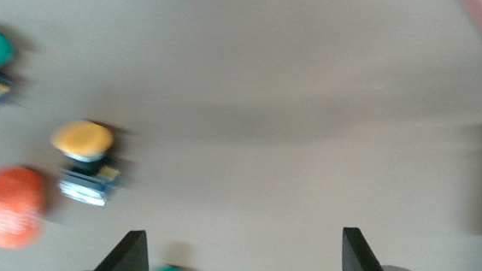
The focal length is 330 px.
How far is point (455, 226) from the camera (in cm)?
28.6
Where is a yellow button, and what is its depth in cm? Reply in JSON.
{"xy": [81, 138], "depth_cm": 28.7}
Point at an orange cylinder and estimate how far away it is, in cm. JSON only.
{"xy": [17, 186], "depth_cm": 33.6}
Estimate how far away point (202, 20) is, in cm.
23.6
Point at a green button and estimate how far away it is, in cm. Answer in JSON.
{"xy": [2, 47], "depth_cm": 26.4}
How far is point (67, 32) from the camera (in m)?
0.263
